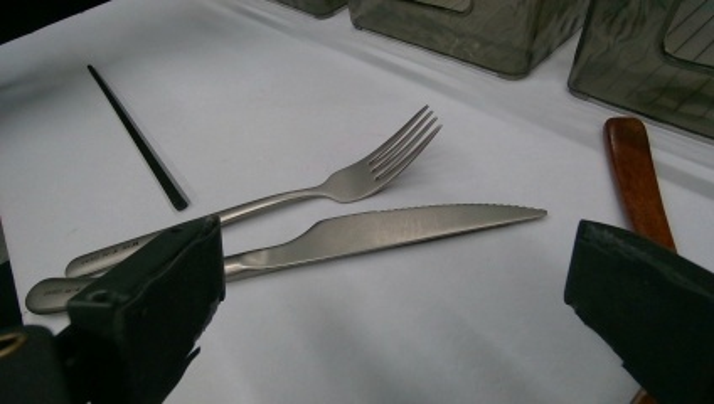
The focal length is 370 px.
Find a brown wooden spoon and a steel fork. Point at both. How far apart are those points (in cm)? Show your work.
Brown wooden spoon: at (635, 172), depth ≈ 15.1 cm
Steel fork: at (337, 180), depth ≈ 18.4 cm
Gap in the image plane ≈ 12.5 cm
Depth gap = 18.4 − 15.1 = 3.3 cm
Straight-line distance = √(gap in the image plane² + depth gap²) = √(12.5² + 3.3²) = 12.9 cm
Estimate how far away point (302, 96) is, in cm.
24.1
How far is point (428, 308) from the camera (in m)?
0.137
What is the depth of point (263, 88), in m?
0.257
